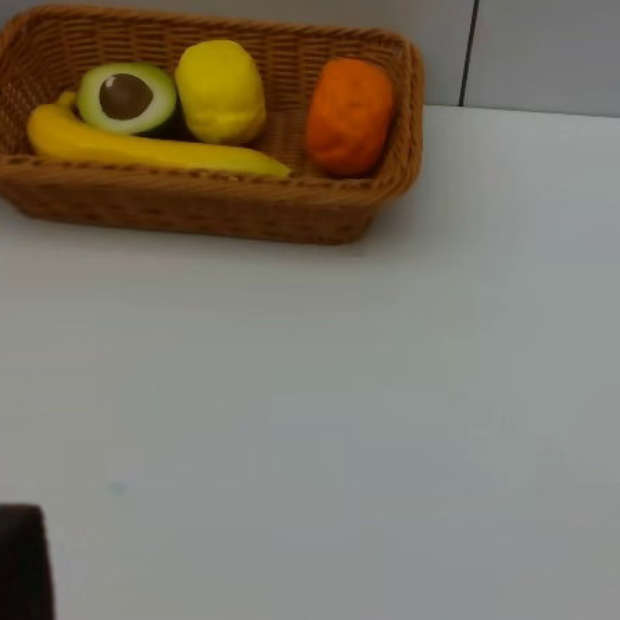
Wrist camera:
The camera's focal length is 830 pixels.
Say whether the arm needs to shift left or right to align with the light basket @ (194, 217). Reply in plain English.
To bring the tool in line with the light basket @ (194, 217), nudge it left.
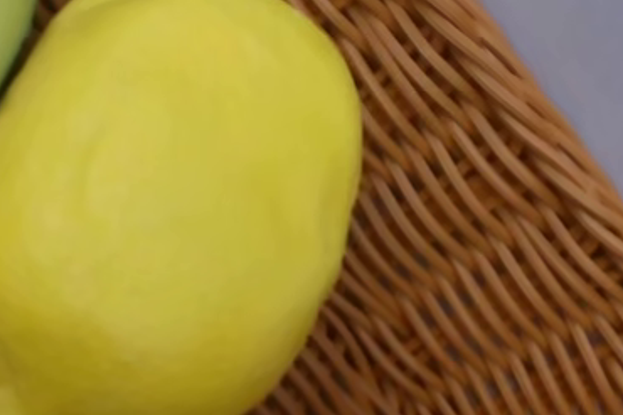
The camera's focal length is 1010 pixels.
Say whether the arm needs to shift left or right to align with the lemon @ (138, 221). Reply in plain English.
To bring the tool in line with the lemon @ (138, 221), nudge it left.
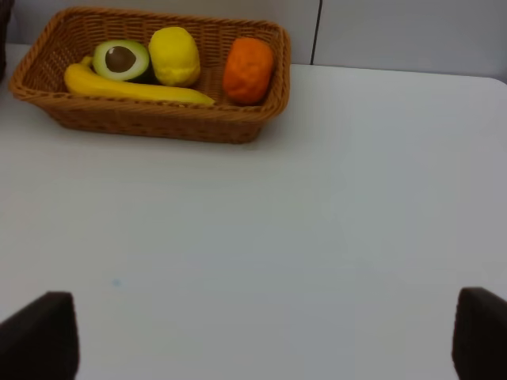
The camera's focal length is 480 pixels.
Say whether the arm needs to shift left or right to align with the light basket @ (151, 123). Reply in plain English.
To bring the tool in line with the light basket @ (151, 123), nudge it left.
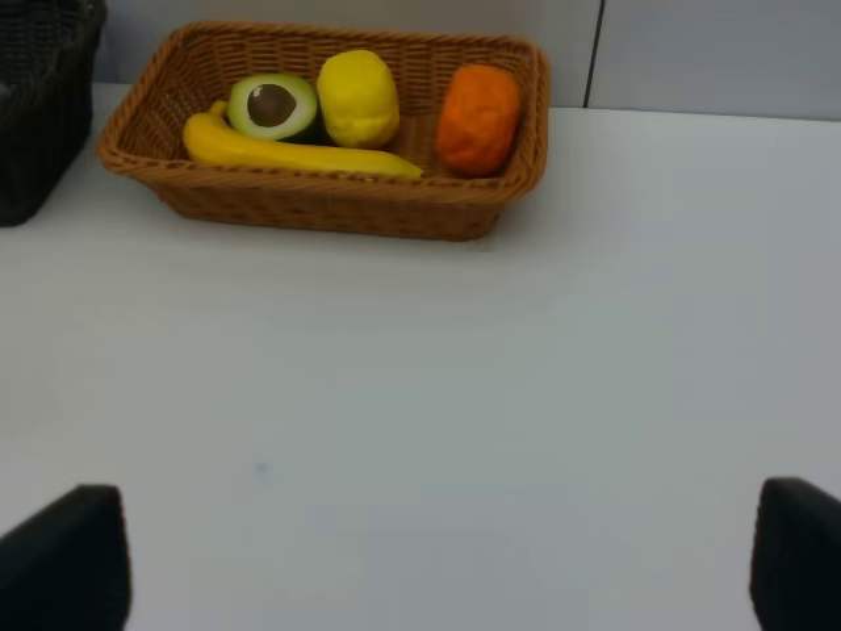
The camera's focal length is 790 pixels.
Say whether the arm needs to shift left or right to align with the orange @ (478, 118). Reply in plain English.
To bring the tool in line with the orange @ (478, 118), nudge it right.
